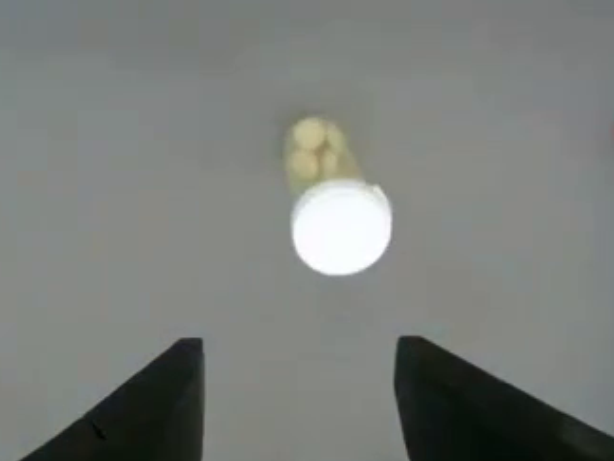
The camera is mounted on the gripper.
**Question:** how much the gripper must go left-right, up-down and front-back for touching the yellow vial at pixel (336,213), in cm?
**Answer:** right: 1.0 centimeters; up: 1.2 centimeters; forward: 5.7 centimeters

